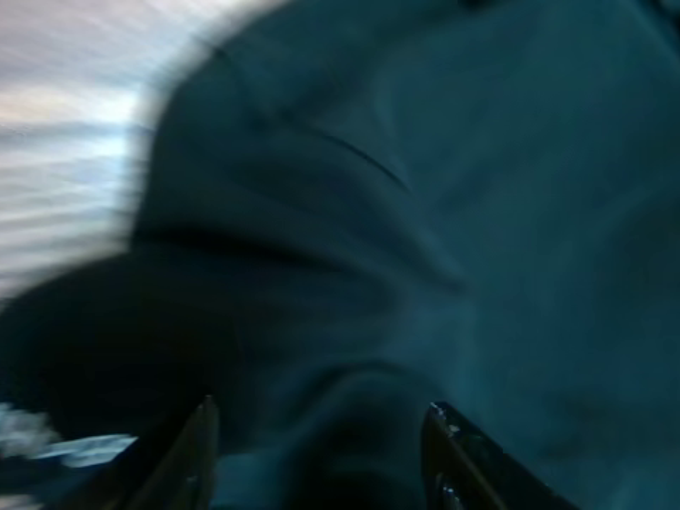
**Question:** Which way, left or right, should a helper shove the white logo at column 12, row 431, as seen by the camera, so the gap between it and the gripper grows?
**Answer:** Left

**Question:** In photo terms, if a rope tied to the dark fabric at column 455, row 220 is pulled leftwards, does the dark fabric at column 455, row 220 move away from the centre or toward the centre?
**Answer:** Toward the centre

